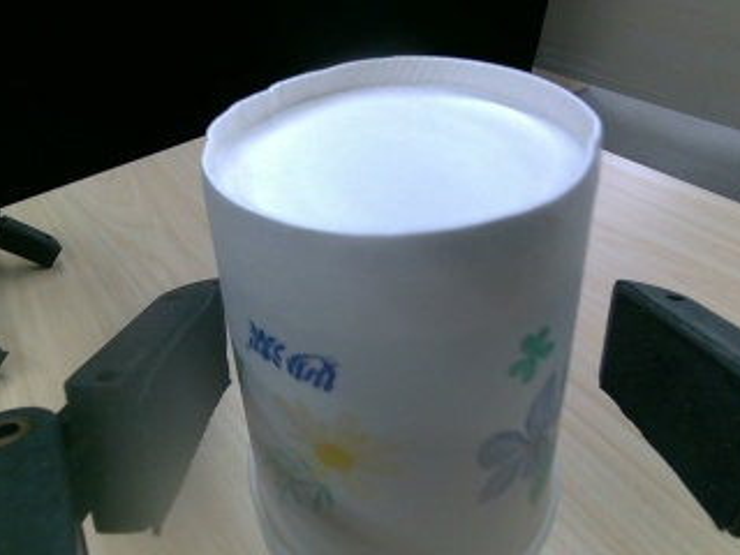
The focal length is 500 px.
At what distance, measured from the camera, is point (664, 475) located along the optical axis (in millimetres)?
222

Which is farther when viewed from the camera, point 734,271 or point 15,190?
point 15,190

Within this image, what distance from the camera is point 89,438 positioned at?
0.063 metres

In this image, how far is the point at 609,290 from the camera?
0.310m

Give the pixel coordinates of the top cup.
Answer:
[401, 301]

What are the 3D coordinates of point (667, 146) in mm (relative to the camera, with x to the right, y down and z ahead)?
(901, -396, 1515)

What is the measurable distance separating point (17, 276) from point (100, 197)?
0.333 feet

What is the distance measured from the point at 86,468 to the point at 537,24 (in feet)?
5.119

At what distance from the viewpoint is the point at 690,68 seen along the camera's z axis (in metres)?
1.334

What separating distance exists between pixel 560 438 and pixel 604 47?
157.3 cm

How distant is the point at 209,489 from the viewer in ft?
0.747

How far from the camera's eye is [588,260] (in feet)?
1.086

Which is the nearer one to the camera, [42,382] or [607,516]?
[607,516]

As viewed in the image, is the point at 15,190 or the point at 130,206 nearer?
the point at 130,206

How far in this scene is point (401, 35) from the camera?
3.561 feet

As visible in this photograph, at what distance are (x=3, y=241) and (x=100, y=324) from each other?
9.5 centimetres

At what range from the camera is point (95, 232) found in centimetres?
39.0

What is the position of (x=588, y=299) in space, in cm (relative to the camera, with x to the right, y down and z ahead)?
(13.3, 1.3, 30.5)
